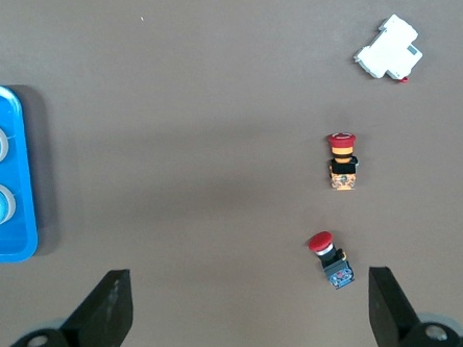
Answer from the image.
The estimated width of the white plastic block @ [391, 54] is 8.1 cm.
